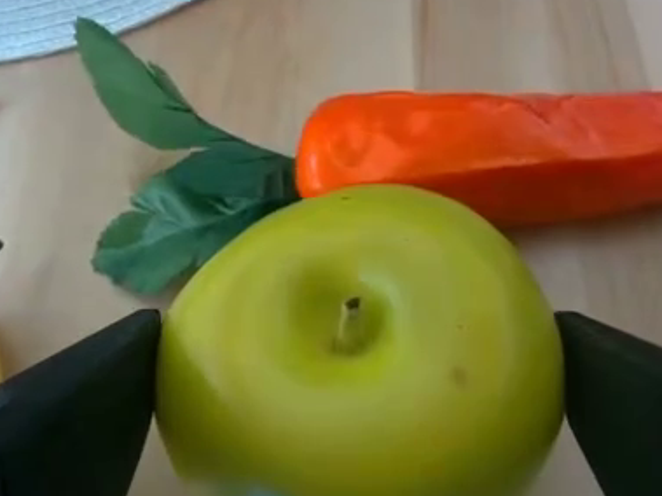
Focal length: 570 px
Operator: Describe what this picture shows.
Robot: A green apple sits between two black gripper fingers, with an orange carrot with green leaves behind it on a light wooden surface.
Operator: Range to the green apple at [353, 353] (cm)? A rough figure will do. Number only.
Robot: 9
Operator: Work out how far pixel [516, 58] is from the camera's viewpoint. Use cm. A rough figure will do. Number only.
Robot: 20
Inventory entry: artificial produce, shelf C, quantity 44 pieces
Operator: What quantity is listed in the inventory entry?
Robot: 44 pieces
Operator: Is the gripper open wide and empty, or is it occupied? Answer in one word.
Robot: Occupied
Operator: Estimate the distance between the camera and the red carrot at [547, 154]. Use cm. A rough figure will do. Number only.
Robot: 15
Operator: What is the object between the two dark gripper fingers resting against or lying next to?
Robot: An orange carrot with green leaves
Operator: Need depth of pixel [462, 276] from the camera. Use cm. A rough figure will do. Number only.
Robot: 9
